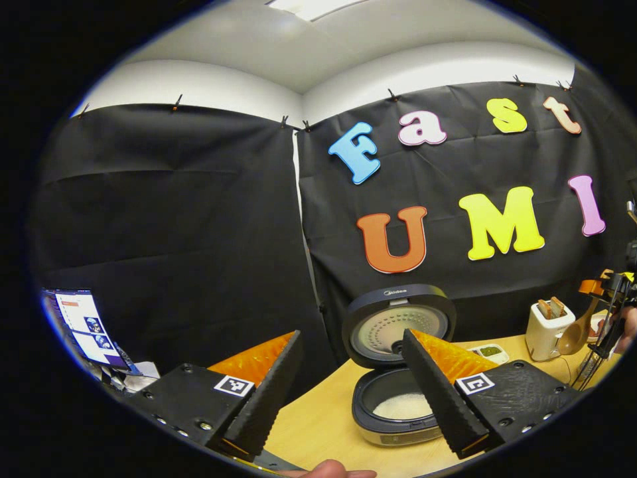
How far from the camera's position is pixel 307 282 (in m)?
1.04

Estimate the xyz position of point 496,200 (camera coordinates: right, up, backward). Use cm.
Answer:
(67.0, 17.5, -58.7)

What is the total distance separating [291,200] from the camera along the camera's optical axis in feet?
3.55

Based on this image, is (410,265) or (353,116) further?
(353,116)

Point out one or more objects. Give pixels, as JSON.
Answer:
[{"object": "laptop", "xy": [83, 325]}, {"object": "white toaster", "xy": [549, 328]}, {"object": "rice cooker", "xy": [392, 415]}]

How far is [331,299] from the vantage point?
1038 mm

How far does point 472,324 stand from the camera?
1.957 feet

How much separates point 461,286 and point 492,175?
1.730 feet

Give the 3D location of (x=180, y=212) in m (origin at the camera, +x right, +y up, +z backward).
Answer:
(-0.548, 0.112, -0.697)

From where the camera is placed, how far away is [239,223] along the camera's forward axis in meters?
0.87

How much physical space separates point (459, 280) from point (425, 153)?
2.075ft

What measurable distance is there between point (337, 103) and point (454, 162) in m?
1.19

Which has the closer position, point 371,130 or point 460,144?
point 460,144

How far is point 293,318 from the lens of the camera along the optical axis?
941 millimetres

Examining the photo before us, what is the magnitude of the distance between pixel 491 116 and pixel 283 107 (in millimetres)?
1633

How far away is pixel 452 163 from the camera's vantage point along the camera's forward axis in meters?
0.71

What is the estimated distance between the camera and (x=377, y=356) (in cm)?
35.6
